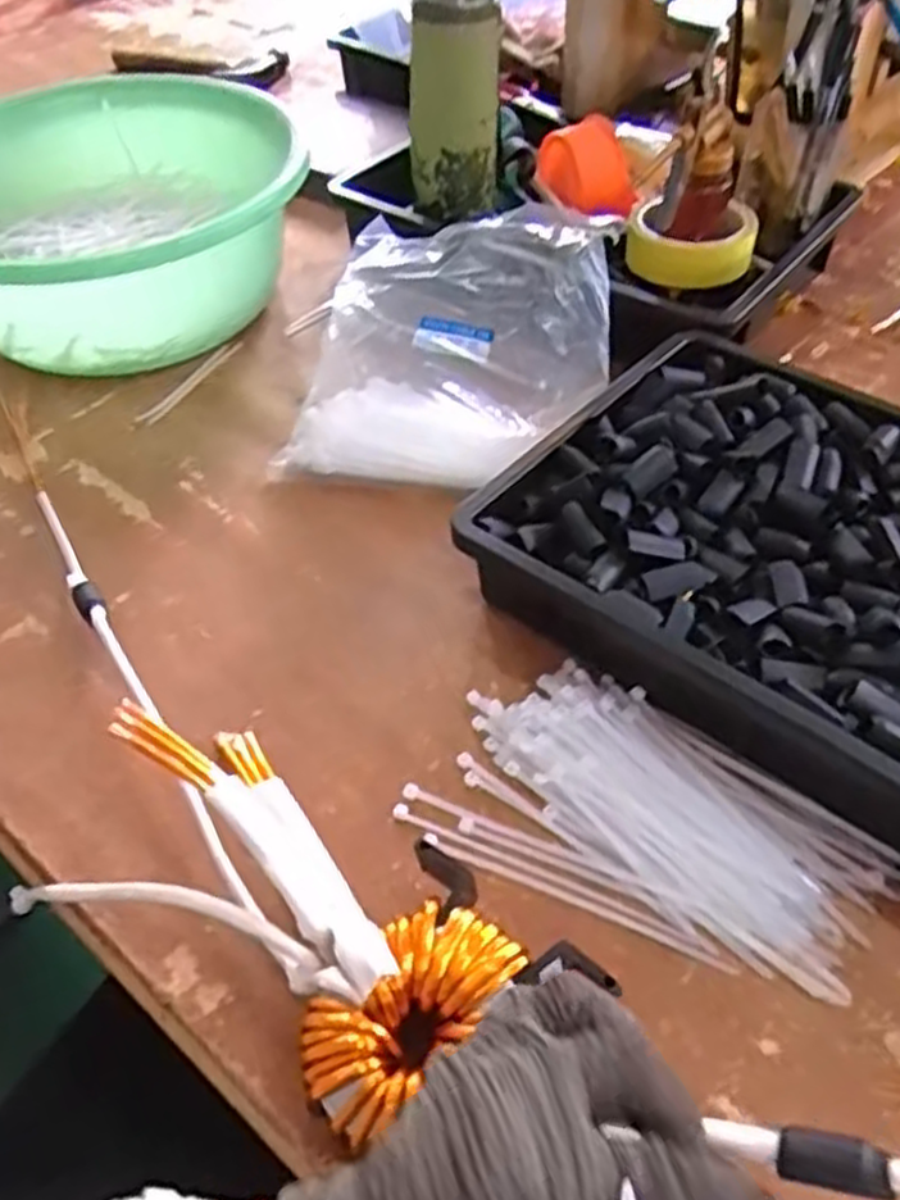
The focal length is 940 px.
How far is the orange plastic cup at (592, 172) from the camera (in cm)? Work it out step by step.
Opposite edges: (591, 114), (591, 216)
Real span ≈ 8.7 cm
Apparent span = 216 − 114 = 102 px
Depth = focal length × real span / apparent span = 940 × 8.7 / 102 = 80.2 cm
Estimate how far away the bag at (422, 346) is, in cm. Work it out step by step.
Opposite edges: (314, 367), (608, 367)
Real span ≈ 20.6 cm
Apparent span = 608 − 314 = 294 px
Depth = focal length × real span / apparent span = 940 × 20.6 / 294 = 65.9 cm
